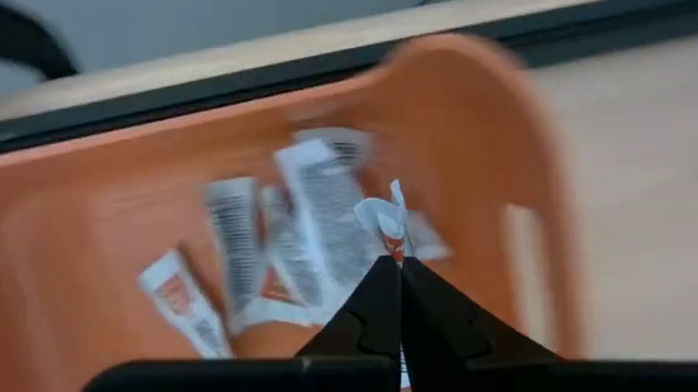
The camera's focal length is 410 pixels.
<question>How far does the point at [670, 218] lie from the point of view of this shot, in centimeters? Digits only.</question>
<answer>18.4</answer>
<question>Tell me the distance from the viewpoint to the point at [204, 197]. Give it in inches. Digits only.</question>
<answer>6.6</answer>
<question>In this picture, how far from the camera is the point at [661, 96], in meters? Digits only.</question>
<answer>0.176</answer>
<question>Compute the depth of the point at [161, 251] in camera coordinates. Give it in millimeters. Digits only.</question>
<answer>170</answer>
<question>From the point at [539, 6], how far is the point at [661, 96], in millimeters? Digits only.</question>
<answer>76</answer>
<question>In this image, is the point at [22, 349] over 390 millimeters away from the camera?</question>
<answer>nope</answer>
